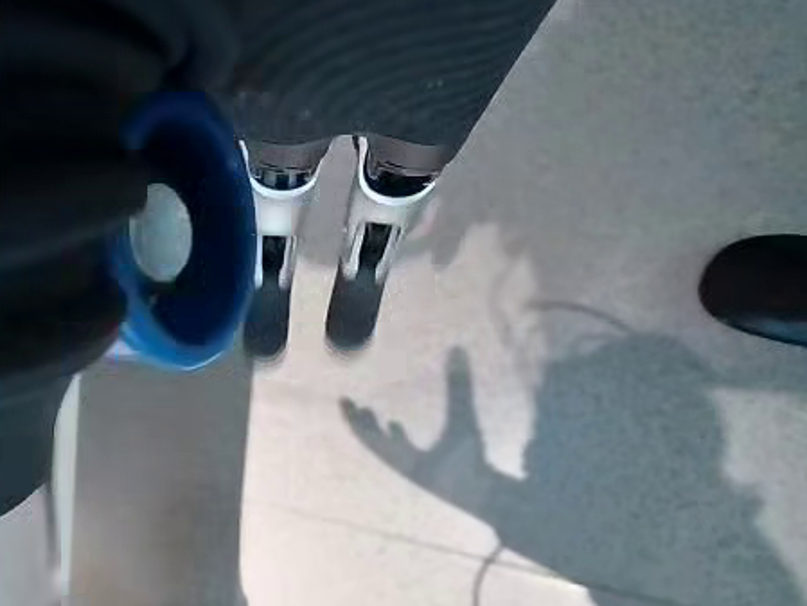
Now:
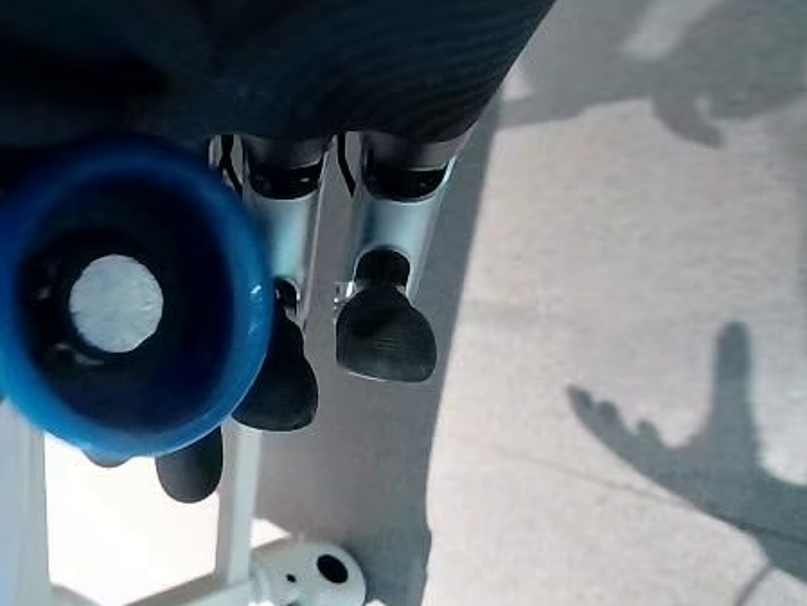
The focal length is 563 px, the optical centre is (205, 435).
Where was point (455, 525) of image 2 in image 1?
[267, 589]
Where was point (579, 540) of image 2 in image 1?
[369, 588]
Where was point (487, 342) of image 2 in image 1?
[279, 416]
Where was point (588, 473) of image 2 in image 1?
[369, 527]
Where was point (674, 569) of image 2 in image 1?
[443, 603]
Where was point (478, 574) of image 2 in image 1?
out of view
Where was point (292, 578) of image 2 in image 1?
out of view
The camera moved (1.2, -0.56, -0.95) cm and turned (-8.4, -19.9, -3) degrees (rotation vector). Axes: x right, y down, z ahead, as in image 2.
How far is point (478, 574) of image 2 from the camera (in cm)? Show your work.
In image 1: out of view, so can't triangulate
Depth by eye: about 57.6 cm
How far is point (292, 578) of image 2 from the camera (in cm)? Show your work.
In image 1: out of view, so can't triangulate
Depth by eye: about 64.6 cm
